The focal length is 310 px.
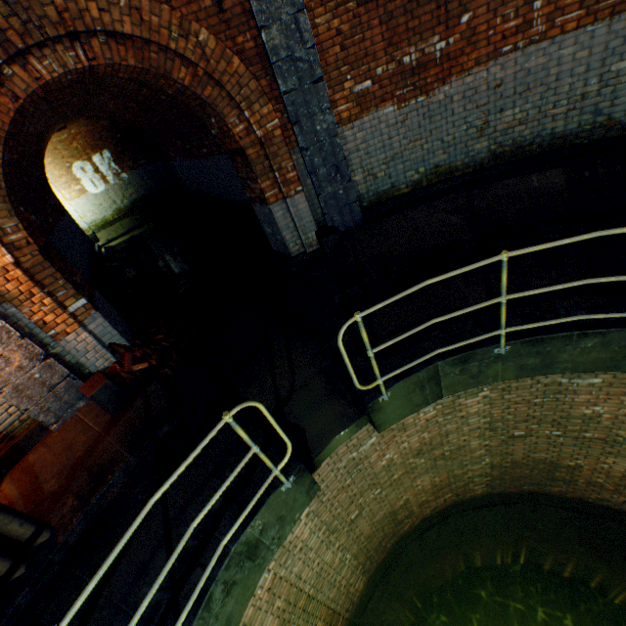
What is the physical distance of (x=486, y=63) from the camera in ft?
15.2

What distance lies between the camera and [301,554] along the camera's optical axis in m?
4.38

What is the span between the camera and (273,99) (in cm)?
478

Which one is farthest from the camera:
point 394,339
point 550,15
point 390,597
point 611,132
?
point 390,597

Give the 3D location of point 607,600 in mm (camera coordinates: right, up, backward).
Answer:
(8045, -7832, -8539)

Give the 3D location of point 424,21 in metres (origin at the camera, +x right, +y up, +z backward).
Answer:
(1.57, 4.12, -4.42)

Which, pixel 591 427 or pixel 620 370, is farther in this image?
pixel 591 427

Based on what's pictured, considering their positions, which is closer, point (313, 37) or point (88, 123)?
point (313, 37)

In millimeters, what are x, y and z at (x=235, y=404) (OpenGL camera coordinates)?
(-1087, -1278, -4375)

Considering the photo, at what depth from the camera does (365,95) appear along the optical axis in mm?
4949

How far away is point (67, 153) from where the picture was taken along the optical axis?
14703mm

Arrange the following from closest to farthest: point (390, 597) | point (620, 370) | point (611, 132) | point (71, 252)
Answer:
point (620, 370), point (611, 132), point (390, 597), point (71, 252)

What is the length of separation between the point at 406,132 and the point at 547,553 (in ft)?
36.5

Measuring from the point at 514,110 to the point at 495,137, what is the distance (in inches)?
16.3

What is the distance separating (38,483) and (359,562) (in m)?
5.41

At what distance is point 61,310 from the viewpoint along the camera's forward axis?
14.2ft

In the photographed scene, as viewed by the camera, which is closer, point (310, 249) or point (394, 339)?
point (394, 339)

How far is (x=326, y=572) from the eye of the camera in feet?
16.4

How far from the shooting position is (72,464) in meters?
4.16

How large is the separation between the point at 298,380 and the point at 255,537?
195cm

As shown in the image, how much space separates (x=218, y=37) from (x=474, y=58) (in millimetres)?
3690

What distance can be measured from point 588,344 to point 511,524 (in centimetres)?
681

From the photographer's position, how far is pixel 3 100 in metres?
3.59
